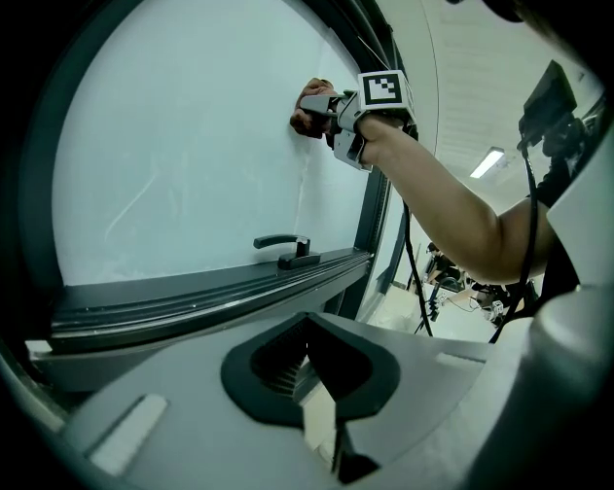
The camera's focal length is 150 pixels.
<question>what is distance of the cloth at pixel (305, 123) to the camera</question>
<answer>Approximately 224mm</answer>
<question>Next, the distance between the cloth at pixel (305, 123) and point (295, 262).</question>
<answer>Approximately 266mm</answer>
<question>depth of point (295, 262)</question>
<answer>Approximately 287mm</answer>
